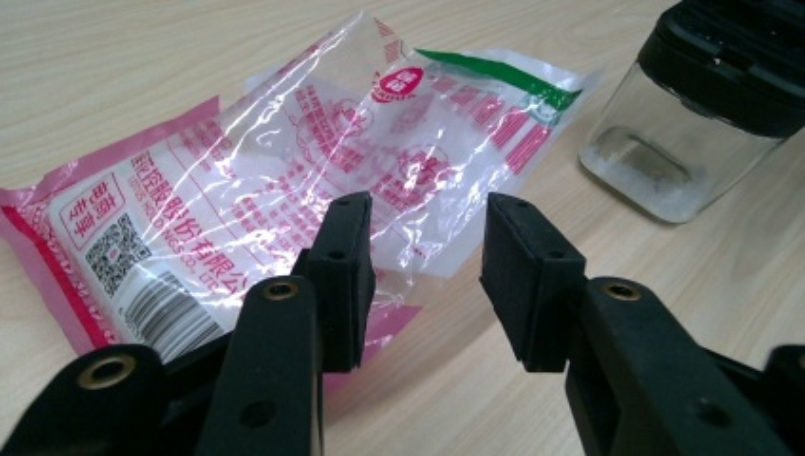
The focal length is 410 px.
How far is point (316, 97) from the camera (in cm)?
17.4
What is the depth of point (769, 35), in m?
0.181
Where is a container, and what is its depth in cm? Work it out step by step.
Position in the image: (693, 105)
Edge pixels: (639, 53), (781, 141)
Size in pixels = √((781 − 639)² + (141 − 53)²) = 167 px
True size ≈ 6.9 cm
Distance = focal length × true size / size in pixels = 410 × 6.9 / 167 = 16.9 cm
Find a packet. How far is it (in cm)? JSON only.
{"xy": [314, 181], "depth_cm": 17.0}
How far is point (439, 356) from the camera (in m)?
0.170
